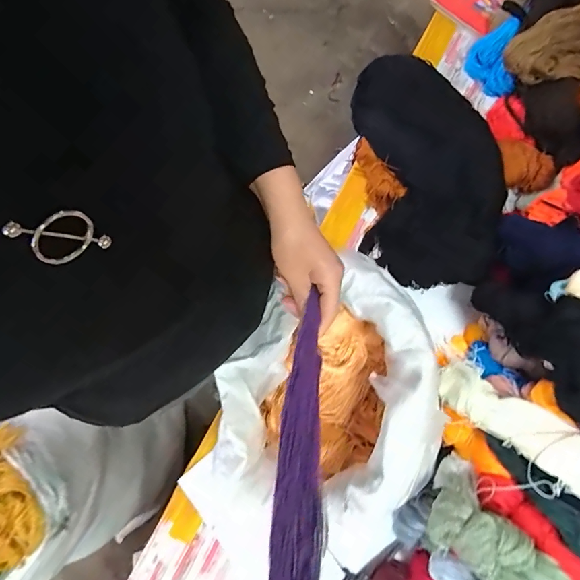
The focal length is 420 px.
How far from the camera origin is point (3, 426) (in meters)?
0.75

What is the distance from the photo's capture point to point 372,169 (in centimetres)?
84.1

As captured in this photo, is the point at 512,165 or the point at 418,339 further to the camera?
the point at 512,165

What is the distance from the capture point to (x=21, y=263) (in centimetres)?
37.1

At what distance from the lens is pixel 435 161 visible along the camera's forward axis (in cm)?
75.9

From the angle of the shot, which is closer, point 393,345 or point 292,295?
point 292,295

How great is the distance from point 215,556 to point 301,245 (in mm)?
638

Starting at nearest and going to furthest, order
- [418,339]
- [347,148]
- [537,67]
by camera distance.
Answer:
1. [418,339]
2. [537,67]
3. [347,148]

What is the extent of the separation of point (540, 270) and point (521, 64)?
0.43 m

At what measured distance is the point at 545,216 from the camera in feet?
2.37

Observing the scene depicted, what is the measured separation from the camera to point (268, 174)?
40.2cm

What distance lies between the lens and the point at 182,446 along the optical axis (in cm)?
140.6

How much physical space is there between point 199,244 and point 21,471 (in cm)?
56.3

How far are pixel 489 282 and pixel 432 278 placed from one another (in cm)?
12.2

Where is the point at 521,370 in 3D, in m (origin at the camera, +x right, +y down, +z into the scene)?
(0.379, 0.130, 0.659)

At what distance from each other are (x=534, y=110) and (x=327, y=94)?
3.153 ft

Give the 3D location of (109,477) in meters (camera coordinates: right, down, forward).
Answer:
(-0.384, 0.400, 0.964)

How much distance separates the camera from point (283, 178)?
1.314 ft

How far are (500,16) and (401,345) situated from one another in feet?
2.68

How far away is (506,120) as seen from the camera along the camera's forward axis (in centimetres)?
78.4

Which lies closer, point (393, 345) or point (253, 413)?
point (393, 345)

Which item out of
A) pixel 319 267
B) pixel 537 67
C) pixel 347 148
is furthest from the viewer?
pixel 347 148

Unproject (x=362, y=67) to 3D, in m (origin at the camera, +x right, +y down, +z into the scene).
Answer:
(0.300, -0.922, 1.631)
